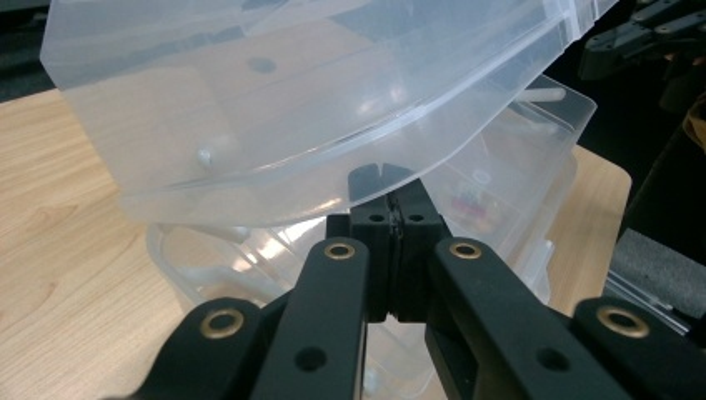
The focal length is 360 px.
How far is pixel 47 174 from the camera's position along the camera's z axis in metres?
0.33

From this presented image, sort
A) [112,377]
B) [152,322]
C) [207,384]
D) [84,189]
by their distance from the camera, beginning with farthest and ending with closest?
[84,189]
[152,322]
[112,377]
[207,384]

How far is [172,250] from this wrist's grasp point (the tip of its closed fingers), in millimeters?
256

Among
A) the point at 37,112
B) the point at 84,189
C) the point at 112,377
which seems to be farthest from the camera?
the point at 37,112

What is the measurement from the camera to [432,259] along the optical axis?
3.06 inches

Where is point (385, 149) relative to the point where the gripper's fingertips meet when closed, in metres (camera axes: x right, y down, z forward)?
(0.004, -0.009, -0.011)

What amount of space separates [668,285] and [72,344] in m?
1.60

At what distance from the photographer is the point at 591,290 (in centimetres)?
35.6

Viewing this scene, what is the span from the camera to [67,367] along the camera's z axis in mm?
234

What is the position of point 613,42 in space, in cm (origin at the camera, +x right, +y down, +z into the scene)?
(17.9, -10.8, 24.6)

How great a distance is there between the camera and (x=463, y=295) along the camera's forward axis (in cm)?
6.3

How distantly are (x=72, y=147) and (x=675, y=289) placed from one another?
165.1 cm

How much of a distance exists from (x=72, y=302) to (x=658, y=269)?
162.7 cm

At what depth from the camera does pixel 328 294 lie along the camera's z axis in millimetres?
64

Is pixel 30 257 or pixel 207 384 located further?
pixel 30 257

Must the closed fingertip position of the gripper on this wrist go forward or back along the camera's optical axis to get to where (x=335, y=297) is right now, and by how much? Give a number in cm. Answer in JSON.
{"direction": "back", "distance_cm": 4.4}

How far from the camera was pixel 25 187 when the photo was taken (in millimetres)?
321

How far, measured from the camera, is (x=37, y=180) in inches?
12.88

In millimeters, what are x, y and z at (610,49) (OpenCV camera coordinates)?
(174, -102, 243)

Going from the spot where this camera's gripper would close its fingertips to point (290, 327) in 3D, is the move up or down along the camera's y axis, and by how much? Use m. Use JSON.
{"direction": "down", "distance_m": 0.024}

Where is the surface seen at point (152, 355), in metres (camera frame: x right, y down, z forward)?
(-0.139, 0.108, 0.248)

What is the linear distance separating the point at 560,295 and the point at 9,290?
456 mm

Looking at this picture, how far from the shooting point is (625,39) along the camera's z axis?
0.24 m

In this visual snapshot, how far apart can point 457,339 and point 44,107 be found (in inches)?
19.52

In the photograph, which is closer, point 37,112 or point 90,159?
point 90,159

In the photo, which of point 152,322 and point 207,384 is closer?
point 207,384
